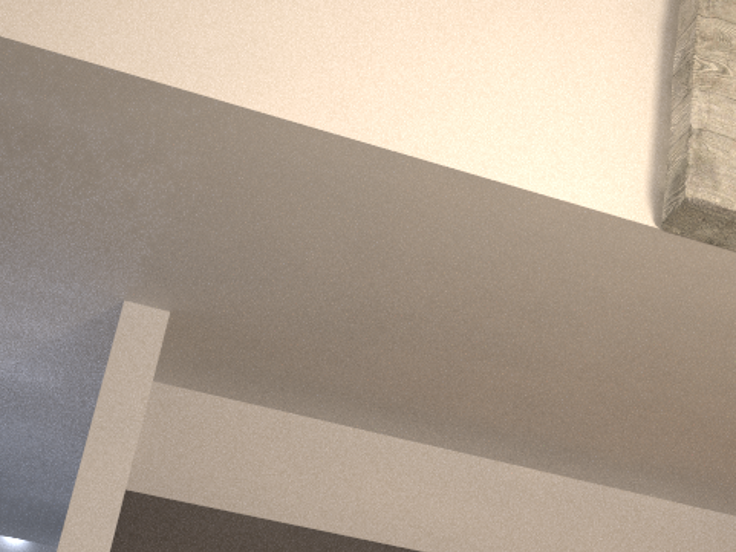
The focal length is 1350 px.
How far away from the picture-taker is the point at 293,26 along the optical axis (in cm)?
321

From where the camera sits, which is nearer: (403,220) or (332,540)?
(403,220)

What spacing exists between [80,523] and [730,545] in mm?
2499

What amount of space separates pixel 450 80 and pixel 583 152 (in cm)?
37

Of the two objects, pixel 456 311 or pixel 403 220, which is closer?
pixel 403 220

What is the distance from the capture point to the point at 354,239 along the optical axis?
3.57 m

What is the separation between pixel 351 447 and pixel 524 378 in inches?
34.4

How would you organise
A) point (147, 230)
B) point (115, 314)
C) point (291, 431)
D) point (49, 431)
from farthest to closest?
point (49, 431) → point (291, 431) → point (115, 314) → point (147, 230)

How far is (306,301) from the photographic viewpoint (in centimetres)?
397

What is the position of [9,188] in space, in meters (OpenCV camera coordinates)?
(-0.92, -0.22, 3.64)

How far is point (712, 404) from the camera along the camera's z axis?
4.16 meters

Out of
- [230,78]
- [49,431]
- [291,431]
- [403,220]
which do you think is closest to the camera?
[230,78]

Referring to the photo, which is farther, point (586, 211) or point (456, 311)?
point (456, 311)

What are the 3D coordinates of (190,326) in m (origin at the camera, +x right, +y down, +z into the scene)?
(-0.54, 0.16, 4.27)

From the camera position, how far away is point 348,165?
3239 mm

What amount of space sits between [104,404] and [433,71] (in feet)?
4.84

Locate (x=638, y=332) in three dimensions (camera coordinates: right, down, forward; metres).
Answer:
(0.77, 0.16, 3.79)

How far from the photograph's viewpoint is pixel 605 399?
4271 mm

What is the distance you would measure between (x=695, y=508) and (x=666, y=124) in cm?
218

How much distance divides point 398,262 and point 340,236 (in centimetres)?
18

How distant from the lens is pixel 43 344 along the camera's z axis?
4609 millimetres

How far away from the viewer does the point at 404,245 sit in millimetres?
3553

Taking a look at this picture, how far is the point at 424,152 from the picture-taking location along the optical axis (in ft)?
10.4
